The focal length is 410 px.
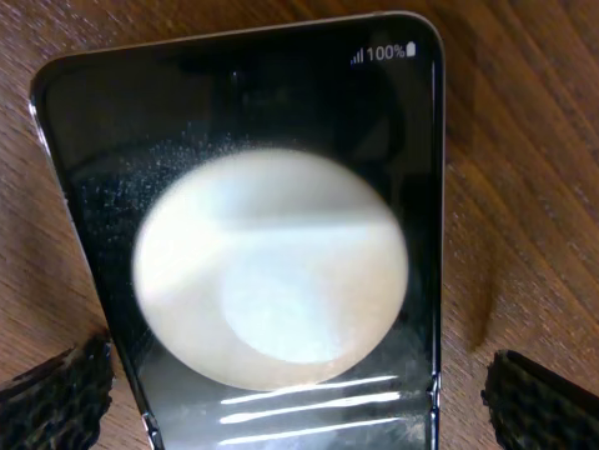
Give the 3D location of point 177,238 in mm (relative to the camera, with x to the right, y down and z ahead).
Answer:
(-24, 3, 82)

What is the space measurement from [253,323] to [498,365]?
0.06 metres

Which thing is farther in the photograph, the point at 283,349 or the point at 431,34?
the point at 283,349

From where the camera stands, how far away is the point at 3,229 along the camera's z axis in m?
0.09

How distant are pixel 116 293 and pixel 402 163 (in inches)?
2.56

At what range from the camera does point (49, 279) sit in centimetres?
9.3

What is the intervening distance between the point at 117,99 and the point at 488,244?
8.6cm

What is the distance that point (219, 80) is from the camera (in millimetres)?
72

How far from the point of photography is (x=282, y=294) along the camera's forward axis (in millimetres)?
88

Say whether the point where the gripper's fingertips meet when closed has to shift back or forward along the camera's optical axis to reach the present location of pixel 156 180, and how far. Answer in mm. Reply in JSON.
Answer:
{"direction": "back", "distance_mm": 17}

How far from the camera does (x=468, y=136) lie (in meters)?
0.09

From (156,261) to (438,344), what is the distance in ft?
0.22

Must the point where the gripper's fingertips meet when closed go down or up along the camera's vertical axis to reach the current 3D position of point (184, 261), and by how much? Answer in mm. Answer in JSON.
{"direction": "up", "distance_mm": 26}

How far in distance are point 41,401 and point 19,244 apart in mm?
36

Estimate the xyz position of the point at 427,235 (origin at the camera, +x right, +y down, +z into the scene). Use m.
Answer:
(0.027, 0.002, 0.085)

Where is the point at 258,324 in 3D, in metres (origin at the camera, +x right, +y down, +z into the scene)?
(-0.009, 0.022, 0.090)

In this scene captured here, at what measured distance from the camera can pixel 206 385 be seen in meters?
0.10

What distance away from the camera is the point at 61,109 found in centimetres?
7.4

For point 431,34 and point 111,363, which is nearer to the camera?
point 431,34

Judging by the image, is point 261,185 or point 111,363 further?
point 111,363

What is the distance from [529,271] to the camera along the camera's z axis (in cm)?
9.9

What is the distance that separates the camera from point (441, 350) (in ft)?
0.35

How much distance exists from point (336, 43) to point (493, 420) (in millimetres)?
96

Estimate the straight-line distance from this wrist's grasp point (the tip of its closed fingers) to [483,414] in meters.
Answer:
0.06

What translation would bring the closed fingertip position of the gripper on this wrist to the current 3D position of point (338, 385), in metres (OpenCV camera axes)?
(0.009, 0.005, 0.003)
